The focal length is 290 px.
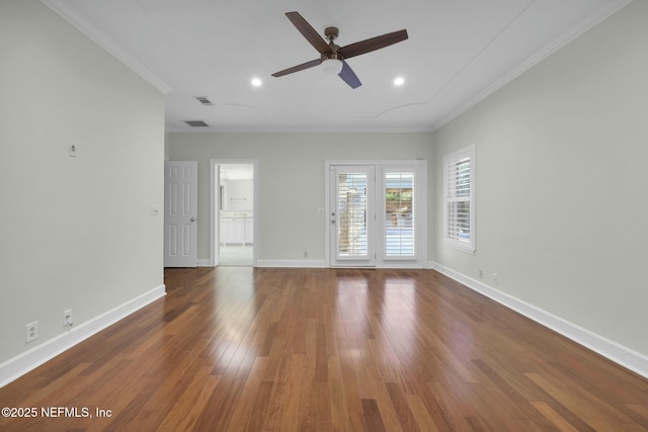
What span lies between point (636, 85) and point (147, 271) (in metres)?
4.82

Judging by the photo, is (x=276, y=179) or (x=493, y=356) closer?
(x=493, y=356)

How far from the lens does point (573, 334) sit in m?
2.52

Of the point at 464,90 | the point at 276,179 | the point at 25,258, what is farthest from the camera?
the point at 276,179

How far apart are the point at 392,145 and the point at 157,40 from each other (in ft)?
13.4

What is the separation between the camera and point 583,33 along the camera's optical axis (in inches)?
96.9

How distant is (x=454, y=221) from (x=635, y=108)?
289 centimetres

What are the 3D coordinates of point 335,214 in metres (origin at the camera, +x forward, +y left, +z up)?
(5.61, -0.23, 0.02)

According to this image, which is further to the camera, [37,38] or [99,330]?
[99,330]

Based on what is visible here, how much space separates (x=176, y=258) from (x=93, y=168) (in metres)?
3.25

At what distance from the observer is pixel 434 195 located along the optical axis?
5.57 meters

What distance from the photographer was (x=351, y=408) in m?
1.59

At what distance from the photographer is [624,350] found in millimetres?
2096

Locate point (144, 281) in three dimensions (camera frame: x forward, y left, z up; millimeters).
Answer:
(3381, 2100, -769)

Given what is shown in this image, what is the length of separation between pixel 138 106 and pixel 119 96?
29 centimetres

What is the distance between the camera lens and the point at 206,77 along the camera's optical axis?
11.6 ft

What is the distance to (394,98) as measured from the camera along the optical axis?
13.8ft

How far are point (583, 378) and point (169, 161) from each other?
6298 millimetres

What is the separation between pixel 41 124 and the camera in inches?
83.6

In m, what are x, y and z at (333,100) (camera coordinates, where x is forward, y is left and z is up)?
(4.26, -0.14, 1.70)

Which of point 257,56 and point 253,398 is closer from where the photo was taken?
point 253,398

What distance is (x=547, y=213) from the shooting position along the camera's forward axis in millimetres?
2875

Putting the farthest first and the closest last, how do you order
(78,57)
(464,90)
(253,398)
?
(464,90) > (78,57) > (253,398)
